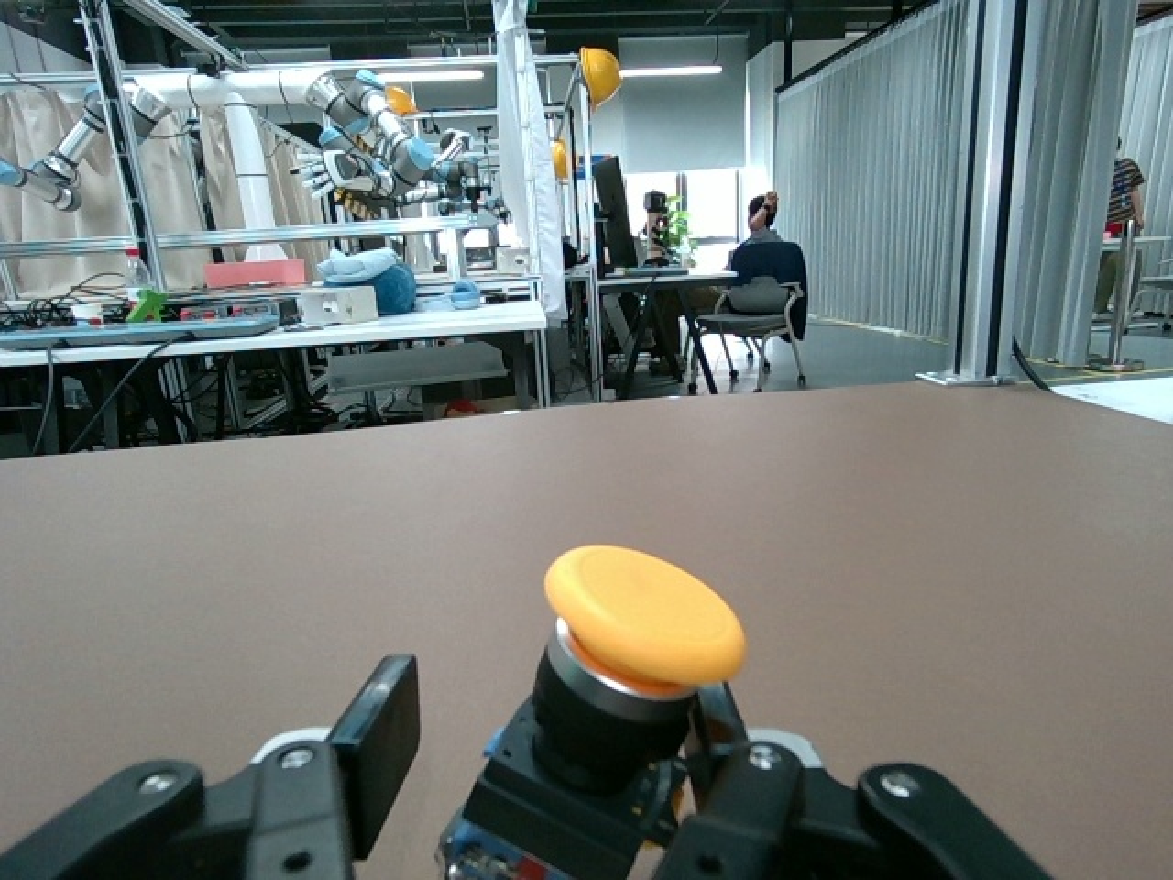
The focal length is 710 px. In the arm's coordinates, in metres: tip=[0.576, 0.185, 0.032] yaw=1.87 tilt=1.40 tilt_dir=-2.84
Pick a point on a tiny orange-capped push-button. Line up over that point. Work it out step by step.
Tiny orange-capped push-button: pixel (653, 624)
Going straight down, the gripper lands at: (558, 851)
Gap right in the picture ≈ 0.023 m
Gap up in the picture ≈ -0.031 m (measured in the arm's xy plane; from this camera angle, the point appears above the landing spot)
Picture right, in the arm's axes = (cos(yaw), sin(yaw)) = (cos(1.87), sin(1.87)) = (-0.295, 0.956)
Picture up, in the arm's axes = (-sin(yaw), cos(yaw)) = (-0.956, -0.295)
Move = gap right · picture right + gap up · picture up = 0.023 · (-0.295, 0.956) + (-0.031) · (-0.956, -0.295) = (0.023, 0.031) m
New position = tip + move = (0.576, 0.185) + (0.023, 0.031) = (0.599, 0.216) m
Length of the move = √(0.023² + 0.031²) = 0.039 m
Lined up before the move (within 0.02 m)? 0.039 ≥ 0.02, so no
